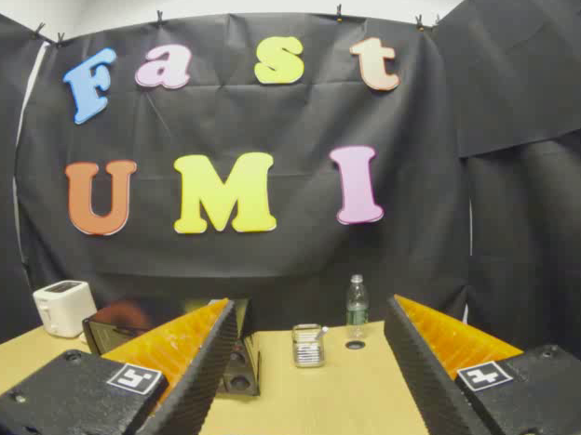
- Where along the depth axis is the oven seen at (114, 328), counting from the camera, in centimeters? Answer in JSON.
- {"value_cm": 49.6}
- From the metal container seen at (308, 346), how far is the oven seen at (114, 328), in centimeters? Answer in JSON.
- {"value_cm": 44.7}
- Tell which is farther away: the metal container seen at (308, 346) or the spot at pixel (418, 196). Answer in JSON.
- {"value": "spot at pixel (418, 196)"}
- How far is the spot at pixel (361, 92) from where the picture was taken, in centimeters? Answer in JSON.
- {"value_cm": 108.6}
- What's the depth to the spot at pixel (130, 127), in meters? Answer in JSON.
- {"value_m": 1.013}
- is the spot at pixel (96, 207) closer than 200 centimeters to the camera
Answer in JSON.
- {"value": true}
